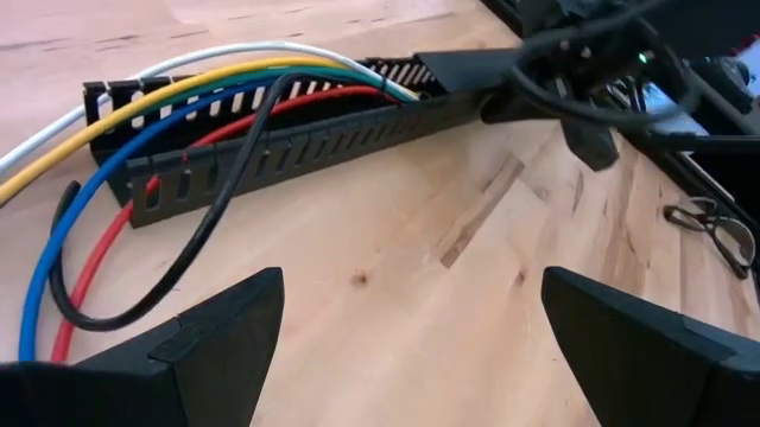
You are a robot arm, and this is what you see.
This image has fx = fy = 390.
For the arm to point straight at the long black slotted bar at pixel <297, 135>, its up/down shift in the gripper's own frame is 2.6 cm up.
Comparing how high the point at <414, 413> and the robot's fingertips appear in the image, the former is lower.
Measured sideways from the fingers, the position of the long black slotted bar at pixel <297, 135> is 5.6 cm to the left.
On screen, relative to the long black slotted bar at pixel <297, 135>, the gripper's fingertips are lower.
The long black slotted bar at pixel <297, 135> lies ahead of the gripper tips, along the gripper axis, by 11.2 cm.
